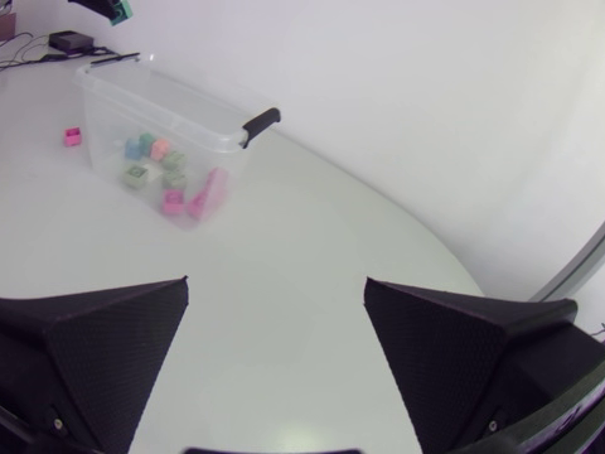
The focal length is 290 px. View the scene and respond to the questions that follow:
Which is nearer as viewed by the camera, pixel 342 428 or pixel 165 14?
pixel 342 428

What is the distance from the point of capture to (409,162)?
0.693m

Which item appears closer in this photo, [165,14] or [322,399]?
[322,399]

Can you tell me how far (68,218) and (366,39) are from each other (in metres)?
0.699

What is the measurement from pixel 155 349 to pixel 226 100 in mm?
815

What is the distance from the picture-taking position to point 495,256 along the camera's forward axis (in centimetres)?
73.4

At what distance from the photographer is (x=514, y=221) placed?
658 millimetres

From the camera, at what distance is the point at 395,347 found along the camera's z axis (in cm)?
8.4

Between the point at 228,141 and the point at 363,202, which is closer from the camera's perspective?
the point at 228,141

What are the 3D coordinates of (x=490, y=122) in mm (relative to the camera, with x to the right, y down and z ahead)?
(470, -245, 561)

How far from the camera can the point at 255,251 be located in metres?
0.428

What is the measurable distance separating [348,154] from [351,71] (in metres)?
0.220

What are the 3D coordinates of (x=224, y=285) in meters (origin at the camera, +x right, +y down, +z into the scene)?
(-0.101, 0.078, 0.363)

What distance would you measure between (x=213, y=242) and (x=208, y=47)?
623mm

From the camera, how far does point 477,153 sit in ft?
2.012

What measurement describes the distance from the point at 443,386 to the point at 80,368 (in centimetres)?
8.2

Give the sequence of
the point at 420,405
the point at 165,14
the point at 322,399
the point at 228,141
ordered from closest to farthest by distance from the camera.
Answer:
1. the point at 420,405
2. the point at 228,141
3. the point at 322,399
4. the point at 165,14

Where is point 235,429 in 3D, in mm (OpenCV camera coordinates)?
(-65, 214, 240)

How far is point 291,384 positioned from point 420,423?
0.915 feet

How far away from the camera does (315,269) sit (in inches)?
17.92

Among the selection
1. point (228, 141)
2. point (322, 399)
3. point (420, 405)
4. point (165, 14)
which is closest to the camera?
point (420, 405)

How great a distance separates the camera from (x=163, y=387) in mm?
238

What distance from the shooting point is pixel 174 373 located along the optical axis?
25.5 centimetres
